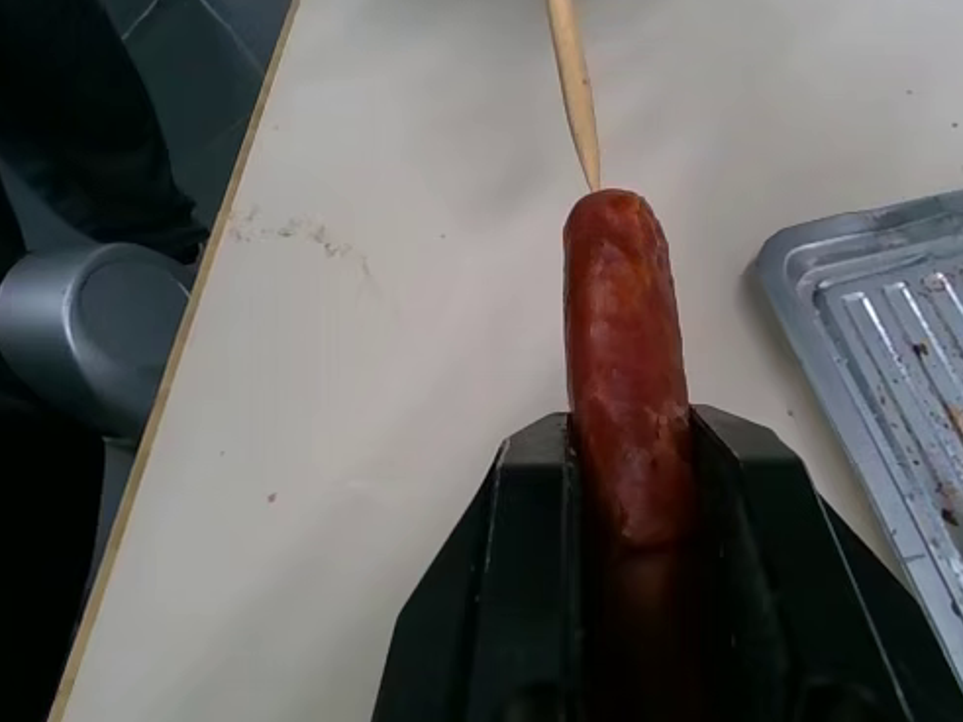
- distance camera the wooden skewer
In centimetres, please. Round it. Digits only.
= 15
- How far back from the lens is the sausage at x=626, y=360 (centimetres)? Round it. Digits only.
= 9
